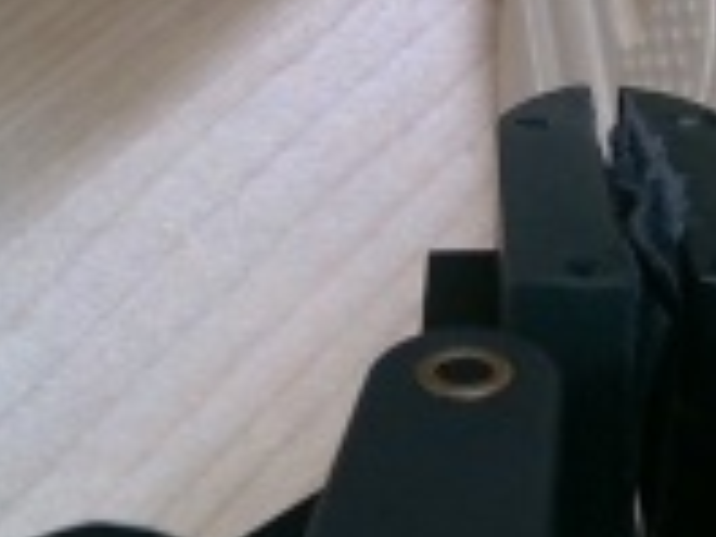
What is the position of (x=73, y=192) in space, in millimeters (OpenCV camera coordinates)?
(-38, -11, 163)

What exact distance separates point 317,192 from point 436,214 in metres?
0.017

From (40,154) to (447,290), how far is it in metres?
0.089

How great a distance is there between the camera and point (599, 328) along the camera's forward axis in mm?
80

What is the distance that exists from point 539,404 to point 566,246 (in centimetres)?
1.5

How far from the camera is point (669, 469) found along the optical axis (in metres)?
0.083

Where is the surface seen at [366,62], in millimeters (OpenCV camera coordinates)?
(2, -30, 171)

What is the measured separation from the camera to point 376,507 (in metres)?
0.065

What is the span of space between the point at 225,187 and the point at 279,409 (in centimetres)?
3.1

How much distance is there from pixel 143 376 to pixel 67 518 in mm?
19

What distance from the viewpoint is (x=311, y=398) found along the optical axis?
15.9cm

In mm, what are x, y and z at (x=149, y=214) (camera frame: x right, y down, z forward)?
(-28, -8, 163)

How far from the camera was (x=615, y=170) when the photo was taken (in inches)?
3.92

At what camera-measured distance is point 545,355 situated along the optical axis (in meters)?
0.076

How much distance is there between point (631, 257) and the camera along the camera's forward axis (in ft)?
0.267

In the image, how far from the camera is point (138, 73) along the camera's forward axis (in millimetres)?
168

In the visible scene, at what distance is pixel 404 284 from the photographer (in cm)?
16.4
